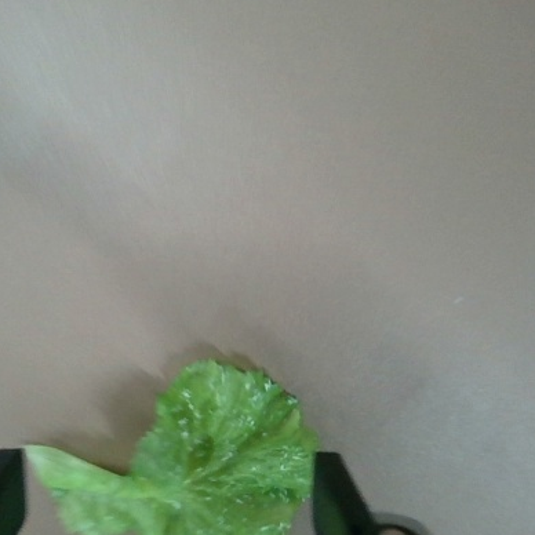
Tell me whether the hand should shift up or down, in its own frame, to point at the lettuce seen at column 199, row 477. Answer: down
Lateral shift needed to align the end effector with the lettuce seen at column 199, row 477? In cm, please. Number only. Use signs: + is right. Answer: 0.9
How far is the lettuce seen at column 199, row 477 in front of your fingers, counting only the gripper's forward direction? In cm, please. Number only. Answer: 13.3
